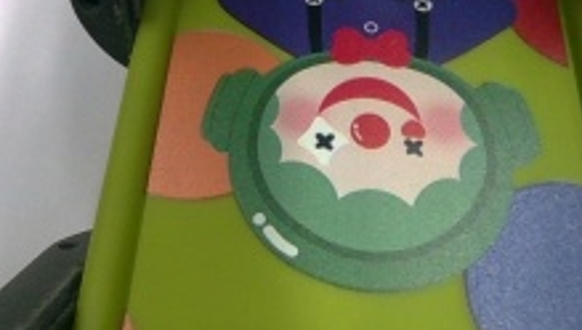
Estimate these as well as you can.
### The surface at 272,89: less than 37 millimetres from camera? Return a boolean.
false

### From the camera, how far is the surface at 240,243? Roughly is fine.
about 71 millimetres

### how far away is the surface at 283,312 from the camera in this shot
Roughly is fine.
about 67 millimetres

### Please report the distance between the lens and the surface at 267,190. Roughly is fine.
about 75 millimetres

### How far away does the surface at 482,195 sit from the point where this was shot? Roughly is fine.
about 74 millimetres

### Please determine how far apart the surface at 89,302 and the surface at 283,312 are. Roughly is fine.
about 23 millimetres

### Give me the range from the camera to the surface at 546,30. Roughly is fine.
about 88 millimetres

